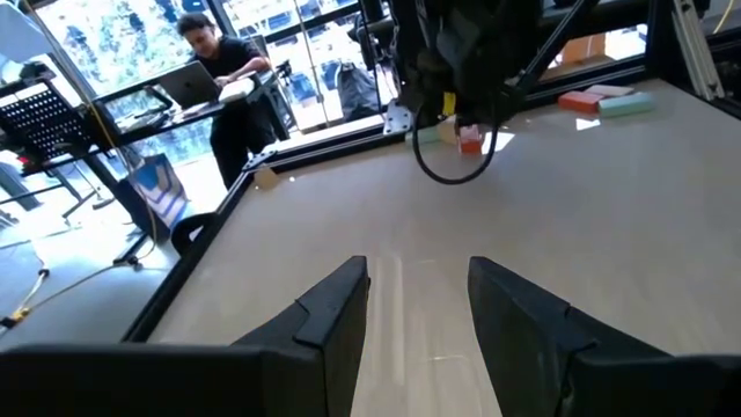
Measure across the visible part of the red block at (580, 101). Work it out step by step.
Physical size ≈ 5.9 cm
Opposite edges: (559, 98), (597, 104)
Size in the image = sqrt((597 - 559)^2 + (104 - 98)^2) = 38 px
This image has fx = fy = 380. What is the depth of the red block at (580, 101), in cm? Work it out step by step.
Distance = focal length * physical size / size in the image = 380 * 5.9 / 38 = 59.0 cm
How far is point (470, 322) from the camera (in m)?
0.33
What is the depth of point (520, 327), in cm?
7.2
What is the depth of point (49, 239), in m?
3.56
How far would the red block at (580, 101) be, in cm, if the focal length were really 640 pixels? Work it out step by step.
Distance = focal length * physical size / size in the image = 640 * 5.9 / 38 = 99.4 cm
